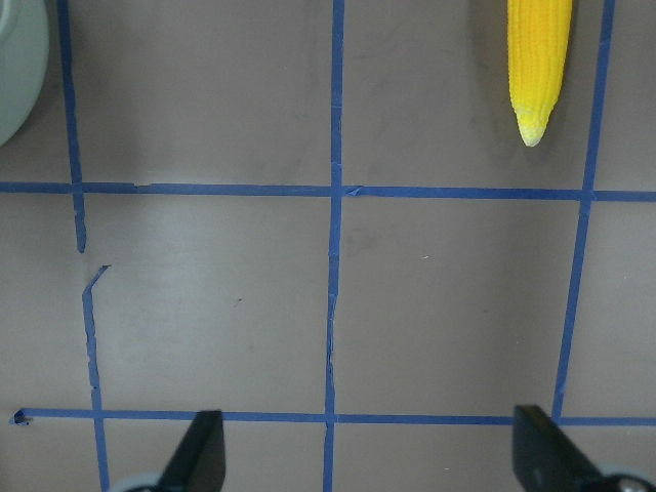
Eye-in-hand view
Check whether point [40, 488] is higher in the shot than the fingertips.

No.

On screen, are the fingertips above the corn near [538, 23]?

No.

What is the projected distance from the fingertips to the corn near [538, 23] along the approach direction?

241 millimeters.

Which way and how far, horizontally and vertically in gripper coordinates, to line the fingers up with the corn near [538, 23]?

151 millimeters right, 212 millimeters up.

